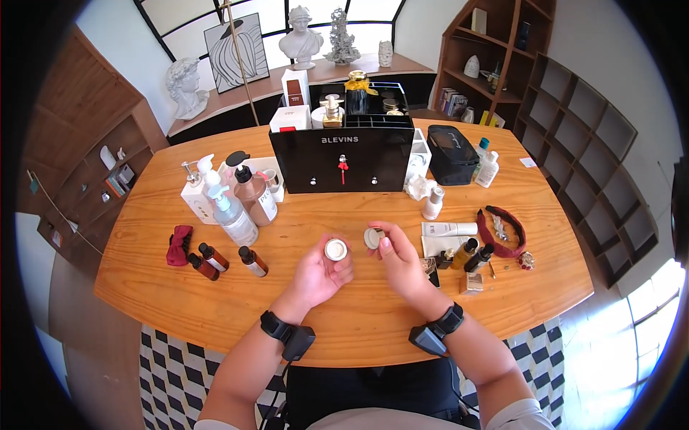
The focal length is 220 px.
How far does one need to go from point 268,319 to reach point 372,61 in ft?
8.07

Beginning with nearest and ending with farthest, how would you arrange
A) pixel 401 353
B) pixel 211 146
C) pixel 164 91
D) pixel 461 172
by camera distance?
1. pixel 401 353
2. pixel 461 172
3. pixel 211 146
4. pixel 164 91

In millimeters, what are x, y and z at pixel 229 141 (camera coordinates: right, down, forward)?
(-479, -280, 729)

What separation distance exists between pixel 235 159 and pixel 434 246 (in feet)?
1.47

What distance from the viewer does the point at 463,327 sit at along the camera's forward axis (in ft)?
0.96

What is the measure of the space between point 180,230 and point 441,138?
756 mm

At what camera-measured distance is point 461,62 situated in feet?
5.68

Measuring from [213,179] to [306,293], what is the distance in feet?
1.00

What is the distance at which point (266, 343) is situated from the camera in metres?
0.30

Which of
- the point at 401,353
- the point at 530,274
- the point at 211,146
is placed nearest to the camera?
the point at 401,353

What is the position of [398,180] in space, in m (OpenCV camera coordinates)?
(0.123, -0.089, 0.594)

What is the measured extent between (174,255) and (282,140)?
47.2 cm

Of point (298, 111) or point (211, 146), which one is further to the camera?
point (211, 146)

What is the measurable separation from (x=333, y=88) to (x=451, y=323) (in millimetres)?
613

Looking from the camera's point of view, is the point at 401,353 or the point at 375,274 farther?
the point at 375,274

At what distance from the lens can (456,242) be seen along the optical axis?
1.445ft

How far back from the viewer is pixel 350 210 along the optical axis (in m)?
0.53

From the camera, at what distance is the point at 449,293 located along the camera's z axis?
40.4 centimetres

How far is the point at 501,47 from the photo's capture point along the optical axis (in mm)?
1296

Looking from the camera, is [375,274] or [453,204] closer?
[375,274]

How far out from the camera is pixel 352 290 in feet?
1.38

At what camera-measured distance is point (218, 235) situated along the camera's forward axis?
1.635 ft

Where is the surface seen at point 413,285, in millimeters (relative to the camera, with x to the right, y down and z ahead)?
(90, 108, 311)
